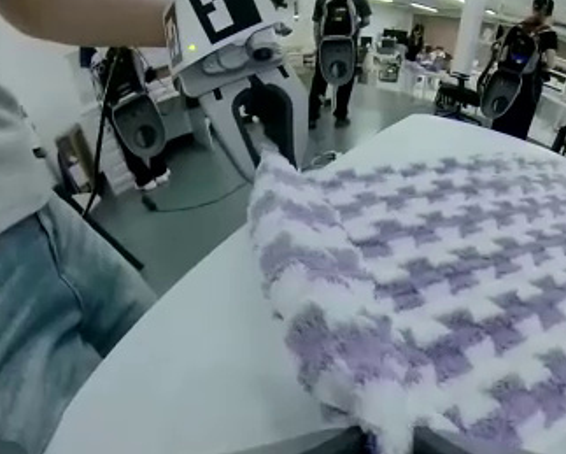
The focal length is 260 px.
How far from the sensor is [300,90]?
0.293 m

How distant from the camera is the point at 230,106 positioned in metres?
0.278

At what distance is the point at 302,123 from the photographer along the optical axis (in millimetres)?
302

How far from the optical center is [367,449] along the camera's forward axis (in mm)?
78

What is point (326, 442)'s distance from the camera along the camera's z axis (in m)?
0.077

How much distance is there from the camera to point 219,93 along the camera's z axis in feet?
0.902

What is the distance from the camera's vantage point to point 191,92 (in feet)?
0.846

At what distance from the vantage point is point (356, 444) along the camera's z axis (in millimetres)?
78

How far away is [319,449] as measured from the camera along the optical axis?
0.072 meters
